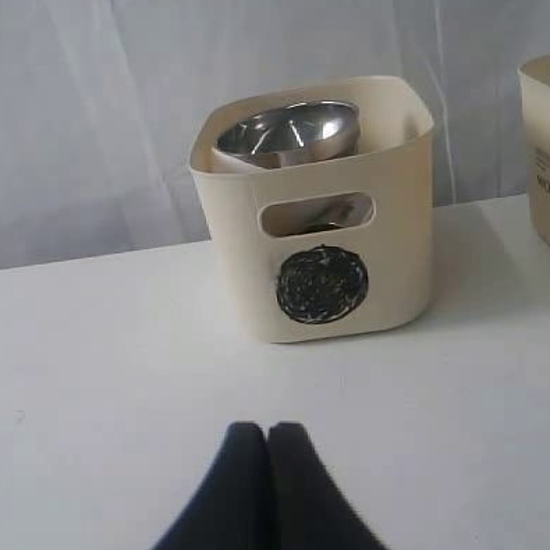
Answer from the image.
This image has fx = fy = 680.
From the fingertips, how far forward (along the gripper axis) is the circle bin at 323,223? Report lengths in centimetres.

38.2 centimetres.

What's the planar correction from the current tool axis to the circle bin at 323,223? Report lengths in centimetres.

Right 4.7 centimetres; down 5.8 centimetres.

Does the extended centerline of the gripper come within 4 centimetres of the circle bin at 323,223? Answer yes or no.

No.

